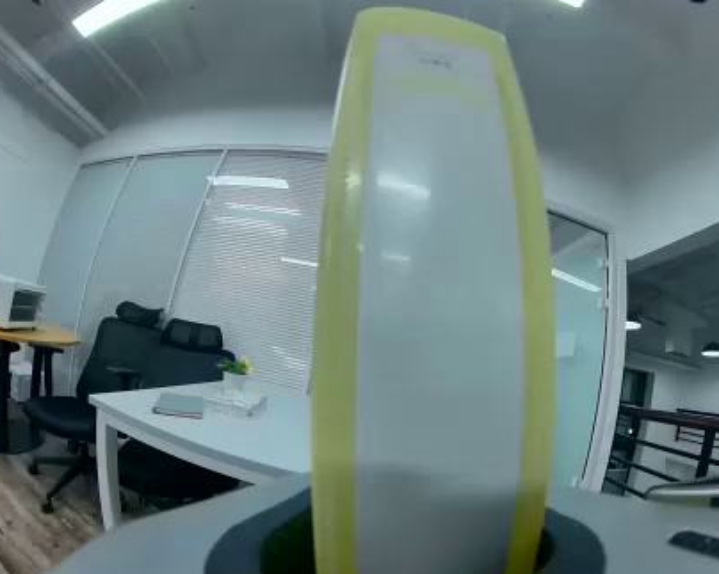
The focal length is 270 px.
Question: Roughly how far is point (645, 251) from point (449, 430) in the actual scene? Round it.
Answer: 2.5m

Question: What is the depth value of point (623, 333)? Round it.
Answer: 1.4m

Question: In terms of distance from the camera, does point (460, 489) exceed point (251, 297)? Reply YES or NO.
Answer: NO

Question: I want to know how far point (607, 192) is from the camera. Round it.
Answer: 1.7m

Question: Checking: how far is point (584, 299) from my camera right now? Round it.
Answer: 1.7m

